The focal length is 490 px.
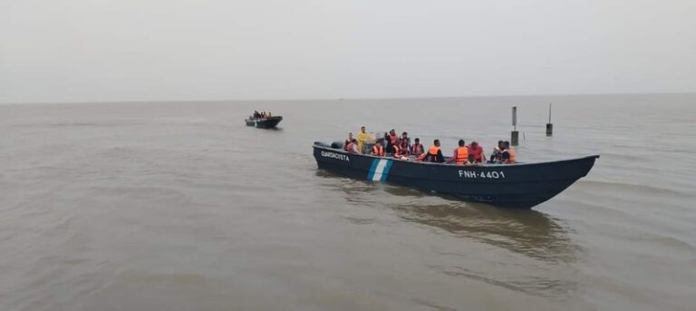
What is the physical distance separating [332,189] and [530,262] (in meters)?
7.77

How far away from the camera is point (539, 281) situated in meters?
8.29

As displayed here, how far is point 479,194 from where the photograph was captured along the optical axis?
12953 millimetres

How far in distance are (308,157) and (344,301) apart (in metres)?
18.4

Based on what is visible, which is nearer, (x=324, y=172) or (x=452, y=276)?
(x=452, y=276)

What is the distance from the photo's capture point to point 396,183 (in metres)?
15.1

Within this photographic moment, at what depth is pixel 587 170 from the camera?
1128 cm

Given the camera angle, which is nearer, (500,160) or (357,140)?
(500,160)

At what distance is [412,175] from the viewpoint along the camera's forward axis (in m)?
14.3

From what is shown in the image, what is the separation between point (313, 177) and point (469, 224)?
806cm

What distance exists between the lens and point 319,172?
760 inches

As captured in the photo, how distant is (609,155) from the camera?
960 inches

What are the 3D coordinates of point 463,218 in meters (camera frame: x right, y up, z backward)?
(2.90, -1.57, -12.20)

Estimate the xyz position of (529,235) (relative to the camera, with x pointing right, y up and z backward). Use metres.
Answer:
(4.10, -1.80, -10.96)

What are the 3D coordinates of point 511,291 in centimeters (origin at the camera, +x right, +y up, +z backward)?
(262, -218, -778)

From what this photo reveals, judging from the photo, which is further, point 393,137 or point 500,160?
point 393,137

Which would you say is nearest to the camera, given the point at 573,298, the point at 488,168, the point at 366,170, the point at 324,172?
the point at 573,298

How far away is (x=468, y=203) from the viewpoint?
13.2 metres

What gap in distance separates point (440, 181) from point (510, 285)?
5.76 meters

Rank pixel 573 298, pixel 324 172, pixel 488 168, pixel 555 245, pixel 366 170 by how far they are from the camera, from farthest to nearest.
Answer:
pixel 324 172 → pixel 366 170 → pixel 488 168 → pixel 555 245 → pixel 573 298

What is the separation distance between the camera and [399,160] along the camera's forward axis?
14508 mm

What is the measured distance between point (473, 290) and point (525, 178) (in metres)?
5.08

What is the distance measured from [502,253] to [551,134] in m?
28.8
